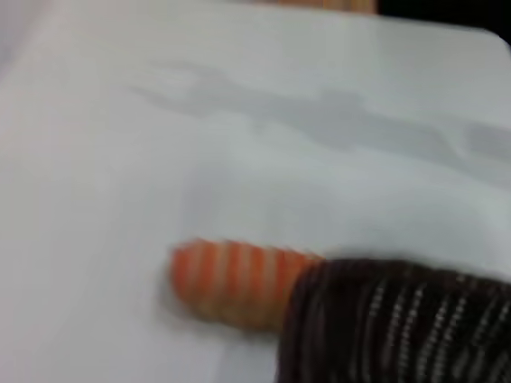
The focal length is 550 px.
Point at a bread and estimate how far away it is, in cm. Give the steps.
Position in the image: (239, 282)
Opposite edges: (234, 325), (248, 244)
Size in the image = sqrt((248 - 234)**2 + (325 - 244)**2) = 82 px
True size ~ 7.3 cm
Depth = focal length * true size / size in the image = 550 * 7.3 / 82 = 49.0 cm
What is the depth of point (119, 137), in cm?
65.3
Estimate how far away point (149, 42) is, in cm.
79.4
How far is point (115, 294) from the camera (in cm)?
50.4
